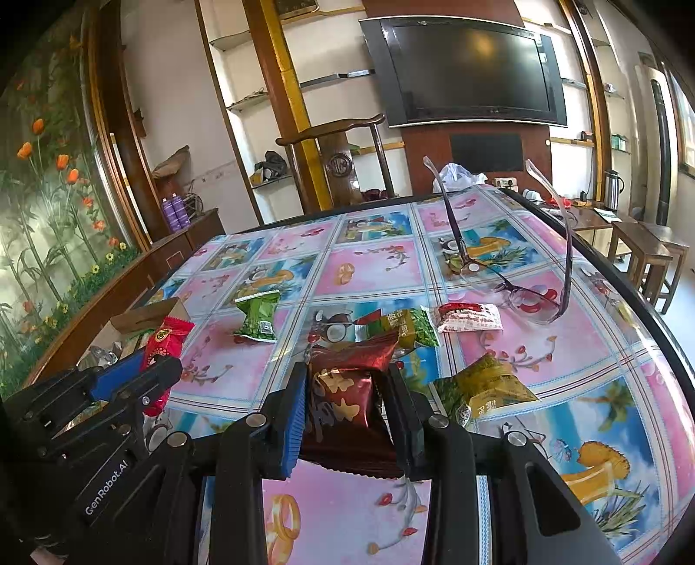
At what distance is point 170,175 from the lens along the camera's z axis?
4.198 feet

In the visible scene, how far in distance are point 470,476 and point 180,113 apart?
2065 mm

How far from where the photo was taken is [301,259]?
16.47 inches

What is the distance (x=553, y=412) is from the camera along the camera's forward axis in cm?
12.5

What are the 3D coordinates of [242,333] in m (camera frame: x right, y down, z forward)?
(-0.105, 0.035, 0.264)

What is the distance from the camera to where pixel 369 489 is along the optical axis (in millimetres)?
128

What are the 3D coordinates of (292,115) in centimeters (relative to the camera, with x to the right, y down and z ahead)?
(-27.9, -101.4, 119.2)

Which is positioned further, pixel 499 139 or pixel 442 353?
pixel 499 139

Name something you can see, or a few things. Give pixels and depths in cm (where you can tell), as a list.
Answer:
- dark red foil snack bag (347,391): 10.0 cm
- green-yellow packet (403,326)
- wooden chair (334,165): 101.0 cm
- yellow-green packet (482,389): 13.4 cm
- green packet (258,317): 26.6 cm
- white-and-red packet (469,317): 20.0 cm

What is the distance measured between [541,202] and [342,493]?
74.86 inches

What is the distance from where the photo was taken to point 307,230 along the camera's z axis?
53.6 centimetres

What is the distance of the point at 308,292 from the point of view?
0.324 meters

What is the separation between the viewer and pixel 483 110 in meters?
1.050

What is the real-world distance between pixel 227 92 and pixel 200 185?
68.7 cm

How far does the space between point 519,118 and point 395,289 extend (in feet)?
5.303

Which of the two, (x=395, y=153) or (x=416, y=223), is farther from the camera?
(x=395, y=153)

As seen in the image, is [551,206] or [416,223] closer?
[416,223]

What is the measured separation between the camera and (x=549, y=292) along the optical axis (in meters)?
0.203
